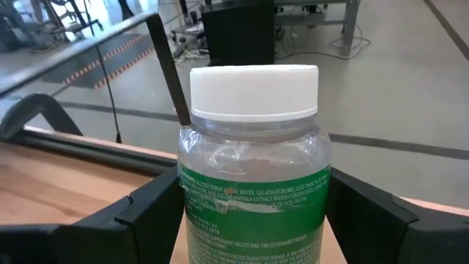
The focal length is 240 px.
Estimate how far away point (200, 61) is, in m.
2.387
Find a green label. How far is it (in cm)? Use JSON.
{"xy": [254, 220], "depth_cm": 7.7}
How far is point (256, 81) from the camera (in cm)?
7.4
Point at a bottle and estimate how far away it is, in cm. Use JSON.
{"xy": [254, 157], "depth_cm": 7.6}
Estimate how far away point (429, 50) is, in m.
2.131
